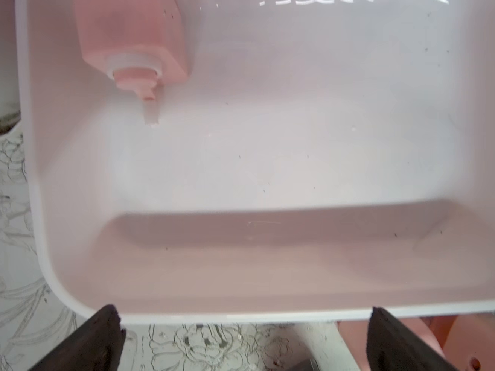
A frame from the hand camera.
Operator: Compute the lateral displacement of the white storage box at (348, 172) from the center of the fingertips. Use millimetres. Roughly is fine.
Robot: right: 93
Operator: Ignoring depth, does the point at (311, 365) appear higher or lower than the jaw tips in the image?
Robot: lower
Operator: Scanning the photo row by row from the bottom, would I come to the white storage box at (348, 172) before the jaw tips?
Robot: no
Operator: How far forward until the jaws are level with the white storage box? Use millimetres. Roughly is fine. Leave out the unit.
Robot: 143
